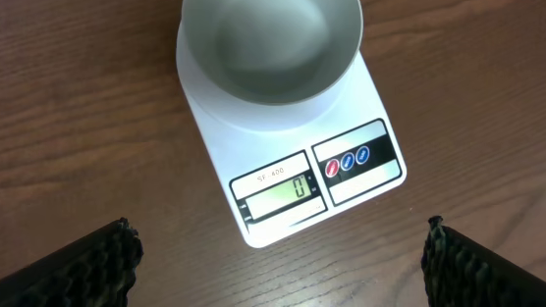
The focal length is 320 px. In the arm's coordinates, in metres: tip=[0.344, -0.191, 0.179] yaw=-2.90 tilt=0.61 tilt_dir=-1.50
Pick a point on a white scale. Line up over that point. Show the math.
White scale: at (306, 154)
Where the gripper would land: (258, 202)
Error right in the picture ≈ 0.038 m
Error up in the picture ≈ 0.039 m
Picture right, in the arm's axes = (cos(yaw), sin(yaw)) = (cos(-2.90), sin(-2.90)) = (-0.971, -0.239)
Picture up, in the arm's axes = (-sin(yaw), cos(yaw)) = (0.239, -0.971)
Move = error right × picture right + error up × picture up = 0.038 × (-0.971, -0.239) + 0.039 × (0.239, -0.971) = (-0.028, -0.047) m
New position = tip + move = (0.344, -0.191) + (-0.028, -0.047) = (0.316, -0.238) m
Distance to move = √((-0.028)² + (-0.047)²) = 0.055 m
Lined up before the move (within 0.02 m)? 0.055 ≥ 0.02, so no
